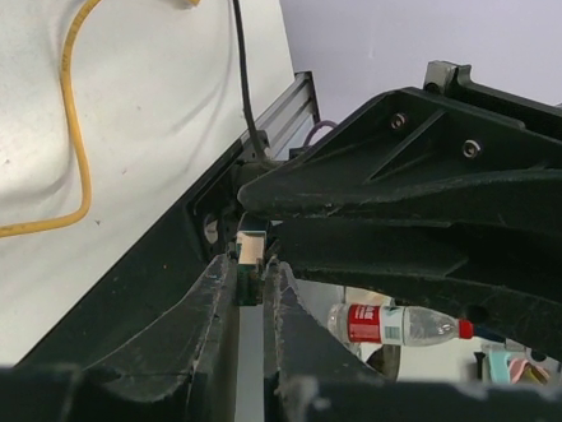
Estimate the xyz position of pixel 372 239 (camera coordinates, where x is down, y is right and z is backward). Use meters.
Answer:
(0.009, 0.030, -0.183)

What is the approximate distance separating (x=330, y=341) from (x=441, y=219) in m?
0.090

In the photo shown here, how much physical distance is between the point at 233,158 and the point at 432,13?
1.157 feet

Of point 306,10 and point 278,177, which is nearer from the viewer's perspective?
point 278,177

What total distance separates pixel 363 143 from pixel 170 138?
33.1 centimetres

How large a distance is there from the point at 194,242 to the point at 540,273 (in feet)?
1.290

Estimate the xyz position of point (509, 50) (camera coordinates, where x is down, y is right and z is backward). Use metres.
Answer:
(-0.213, 0.302, -0.730)

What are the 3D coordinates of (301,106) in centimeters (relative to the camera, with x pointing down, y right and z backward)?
(-15.4, 3.0, -81.4)

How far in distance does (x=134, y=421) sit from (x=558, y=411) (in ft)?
0.100

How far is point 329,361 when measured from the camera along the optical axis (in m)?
0.081

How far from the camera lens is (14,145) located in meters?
0.339

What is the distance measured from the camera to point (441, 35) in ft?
2.457

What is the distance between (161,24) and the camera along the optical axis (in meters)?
0.487

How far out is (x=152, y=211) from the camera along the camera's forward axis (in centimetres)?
47.2

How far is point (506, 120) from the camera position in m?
0.182

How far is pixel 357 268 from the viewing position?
0.173 m

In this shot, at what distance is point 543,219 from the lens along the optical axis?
16.3 centimetres

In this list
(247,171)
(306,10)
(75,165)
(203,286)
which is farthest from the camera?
(306,10)

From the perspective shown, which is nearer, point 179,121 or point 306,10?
point 179,121

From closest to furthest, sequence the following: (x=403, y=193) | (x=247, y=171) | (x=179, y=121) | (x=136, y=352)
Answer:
(x=136, y=352), (x=403, y=193), (x=179, y=121), (x=247, y=171)

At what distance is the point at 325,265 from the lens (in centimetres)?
17.3

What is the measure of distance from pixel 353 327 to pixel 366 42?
0.445 meters

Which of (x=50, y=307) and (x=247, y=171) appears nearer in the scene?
(x=50, y=307)
